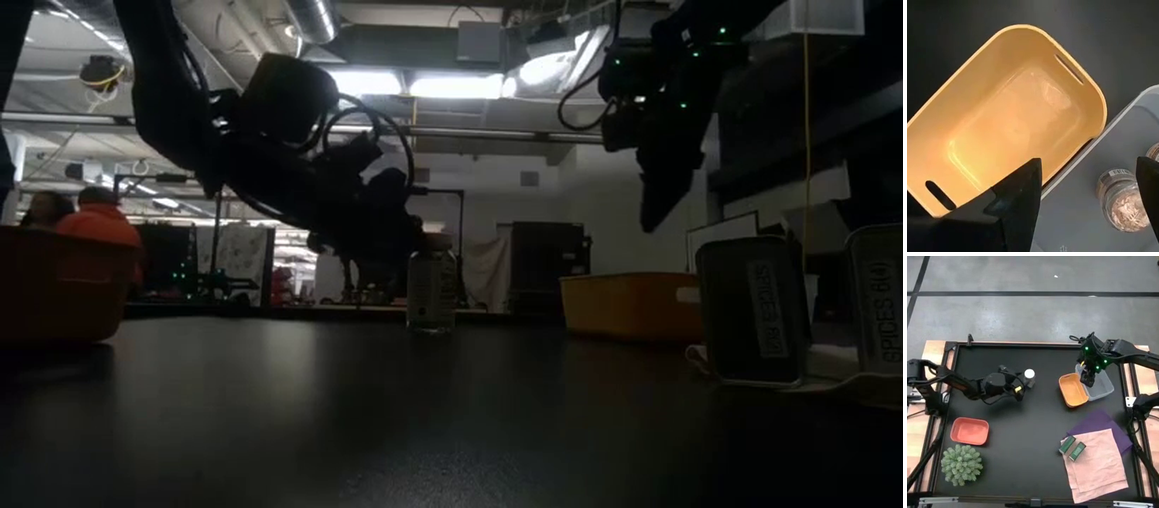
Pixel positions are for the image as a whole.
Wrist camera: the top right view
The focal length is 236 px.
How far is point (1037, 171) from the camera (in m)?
0.093
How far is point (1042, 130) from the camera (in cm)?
23.2
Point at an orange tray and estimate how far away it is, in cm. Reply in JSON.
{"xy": [1000, 124], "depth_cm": 23.3}
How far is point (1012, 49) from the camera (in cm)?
19.5
